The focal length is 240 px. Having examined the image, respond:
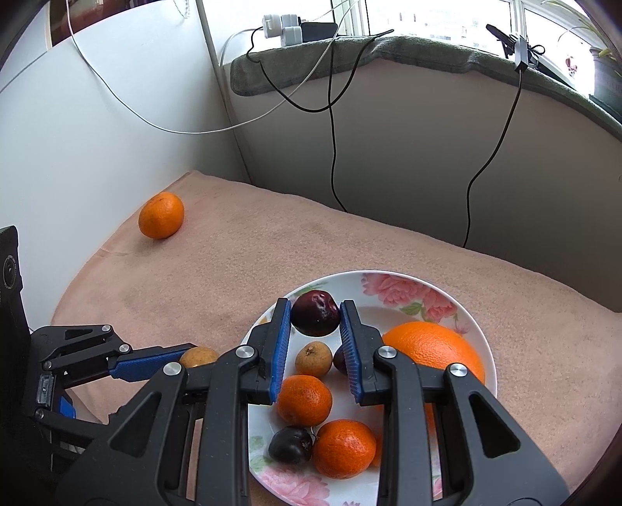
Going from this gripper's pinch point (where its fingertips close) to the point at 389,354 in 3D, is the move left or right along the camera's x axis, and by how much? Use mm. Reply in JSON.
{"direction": "right", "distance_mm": 26}

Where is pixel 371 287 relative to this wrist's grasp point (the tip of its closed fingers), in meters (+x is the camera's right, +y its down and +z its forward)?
(0.043, -0.005, 0.046)

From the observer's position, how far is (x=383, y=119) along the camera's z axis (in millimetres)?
293

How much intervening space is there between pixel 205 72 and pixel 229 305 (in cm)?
46.4

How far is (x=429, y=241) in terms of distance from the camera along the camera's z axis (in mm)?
229

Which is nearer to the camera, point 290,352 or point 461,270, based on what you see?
point 290,352

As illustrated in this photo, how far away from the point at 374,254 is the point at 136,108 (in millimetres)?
446

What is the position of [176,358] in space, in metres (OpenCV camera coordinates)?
(-0.076, 0.063, 0.108)

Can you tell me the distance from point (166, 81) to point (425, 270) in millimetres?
509

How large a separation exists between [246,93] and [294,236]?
1.080 ft

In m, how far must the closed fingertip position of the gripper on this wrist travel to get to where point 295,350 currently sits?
0.055

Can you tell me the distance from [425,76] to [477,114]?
0.266 ft

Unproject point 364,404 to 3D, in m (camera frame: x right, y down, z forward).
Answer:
(0.017, 0.053, 0.066)

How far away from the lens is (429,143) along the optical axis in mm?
278

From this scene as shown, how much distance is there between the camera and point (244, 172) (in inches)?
22.43

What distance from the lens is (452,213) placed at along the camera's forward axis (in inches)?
12.82

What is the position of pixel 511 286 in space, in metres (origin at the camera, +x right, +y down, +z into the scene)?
(0.194, 0.039, 0.170)

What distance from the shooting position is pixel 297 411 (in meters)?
0.115

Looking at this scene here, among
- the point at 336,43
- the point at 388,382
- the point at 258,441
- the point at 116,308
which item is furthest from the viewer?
the point at 336,43

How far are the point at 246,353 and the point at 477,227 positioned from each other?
1.236ft

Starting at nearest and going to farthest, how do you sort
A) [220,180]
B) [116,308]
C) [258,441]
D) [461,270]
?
[258,441] → [461,270] → [116,308] → [220,180]

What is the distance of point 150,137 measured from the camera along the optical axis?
33.0 centimetres

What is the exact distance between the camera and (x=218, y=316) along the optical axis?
0.207 meters

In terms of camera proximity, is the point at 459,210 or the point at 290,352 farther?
the point at 459,210

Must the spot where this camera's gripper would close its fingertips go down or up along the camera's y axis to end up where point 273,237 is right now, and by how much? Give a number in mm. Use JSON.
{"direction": "up", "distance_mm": 46}

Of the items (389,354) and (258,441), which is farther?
(258,441)

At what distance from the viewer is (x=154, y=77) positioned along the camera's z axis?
0.279 metres
